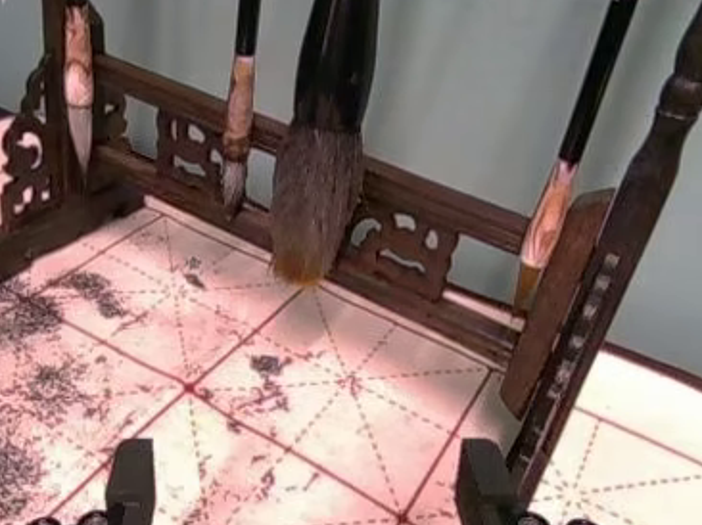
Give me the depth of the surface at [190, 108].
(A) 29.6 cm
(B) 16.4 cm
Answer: (A) 29.6 cm
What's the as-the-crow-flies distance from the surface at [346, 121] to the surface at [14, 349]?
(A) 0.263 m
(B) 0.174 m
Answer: (B) 0.174 m
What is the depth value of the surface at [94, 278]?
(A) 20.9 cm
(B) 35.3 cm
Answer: (B) 35.3 cm
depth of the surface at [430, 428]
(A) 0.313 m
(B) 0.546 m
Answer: (A) 0.313 m
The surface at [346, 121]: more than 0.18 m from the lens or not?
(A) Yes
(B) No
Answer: (A) Yes
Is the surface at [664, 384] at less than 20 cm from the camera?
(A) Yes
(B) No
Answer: (B) No
